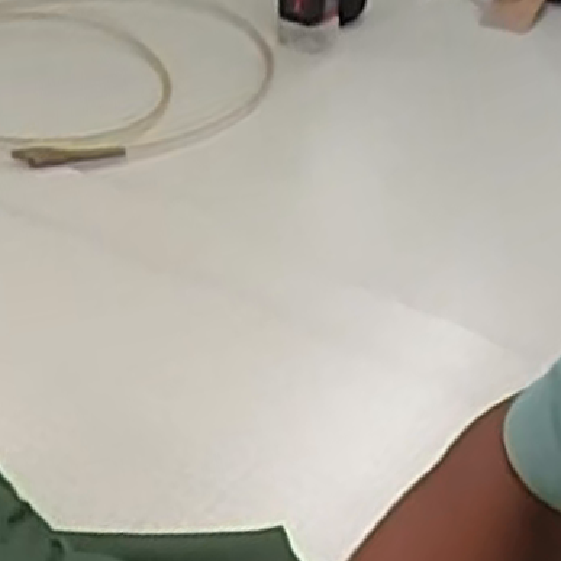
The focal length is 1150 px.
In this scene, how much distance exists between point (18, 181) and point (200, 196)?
0.182 m

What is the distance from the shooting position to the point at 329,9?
1353 mm

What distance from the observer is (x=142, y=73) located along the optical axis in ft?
4.333

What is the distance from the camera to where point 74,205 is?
3.687 feet

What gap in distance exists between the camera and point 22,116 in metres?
1.201

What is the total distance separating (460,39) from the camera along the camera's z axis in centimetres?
141.1

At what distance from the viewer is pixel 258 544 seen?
0.612 metres

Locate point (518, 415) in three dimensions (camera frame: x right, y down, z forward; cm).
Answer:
(8.6, 4.9, 41.9)

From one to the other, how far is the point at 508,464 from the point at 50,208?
78.0cm

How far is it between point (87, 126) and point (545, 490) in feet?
3.007

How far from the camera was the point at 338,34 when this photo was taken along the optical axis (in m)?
1.390

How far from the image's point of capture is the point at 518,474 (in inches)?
16.22

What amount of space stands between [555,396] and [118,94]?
3.128 feet

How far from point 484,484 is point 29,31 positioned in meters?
1.107

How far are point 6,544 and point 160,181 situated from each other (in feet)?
2.049

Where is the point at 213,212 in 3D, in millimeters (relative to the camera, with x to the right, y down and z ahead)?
(-67, -68, 1154)

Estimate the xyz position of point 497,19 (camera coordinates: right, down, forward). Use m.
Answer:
(0.268, -0.322, 1.448)

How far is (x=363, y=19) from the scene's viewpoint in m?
1.425
